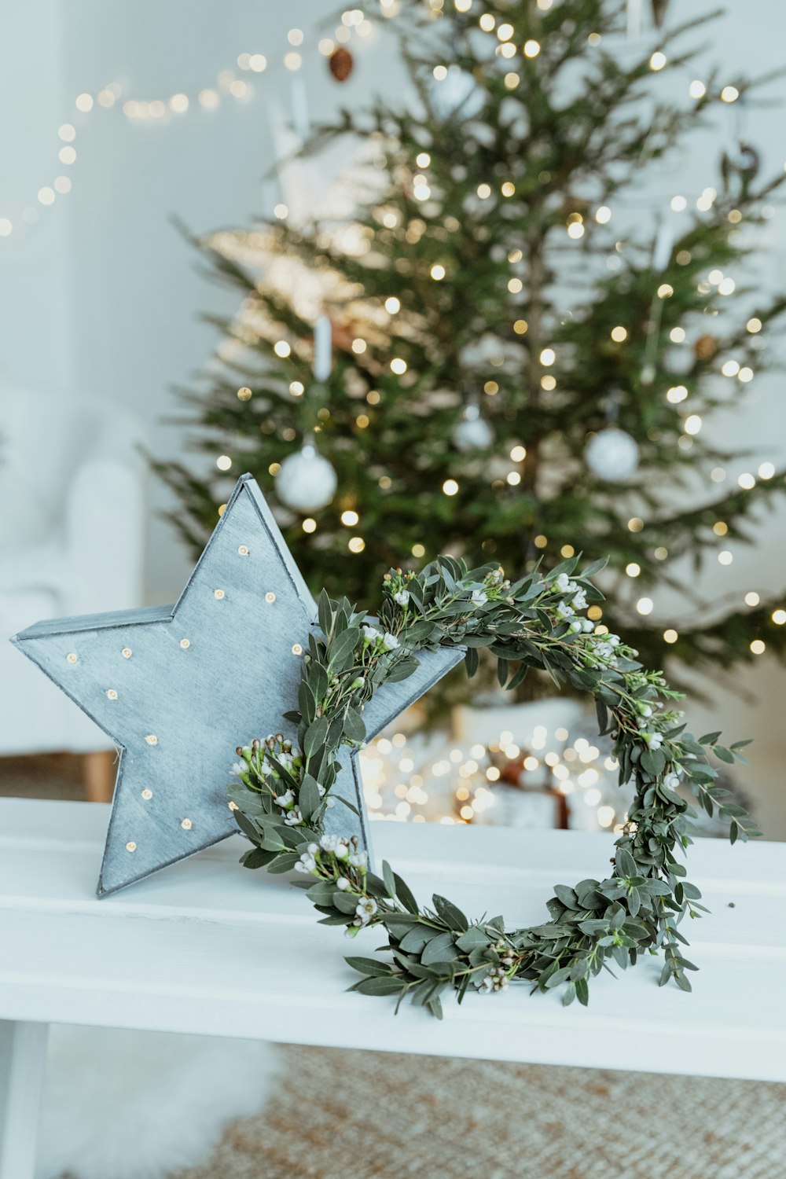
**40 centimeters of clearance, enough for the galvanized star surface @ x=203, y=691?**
Yes.

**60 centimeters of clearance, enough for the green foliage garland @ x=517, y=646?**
Yes.

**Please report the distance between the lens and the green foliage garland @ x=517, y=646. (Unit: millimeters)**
I'd estimate 1204 millimeters.

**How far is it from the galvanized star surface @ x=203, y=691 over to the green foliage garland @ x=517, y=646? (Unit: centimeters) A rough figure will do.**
approx 23 centimeters

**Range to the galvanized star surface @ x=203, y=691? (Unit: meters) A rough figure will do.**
Maybe 1.21 meters.

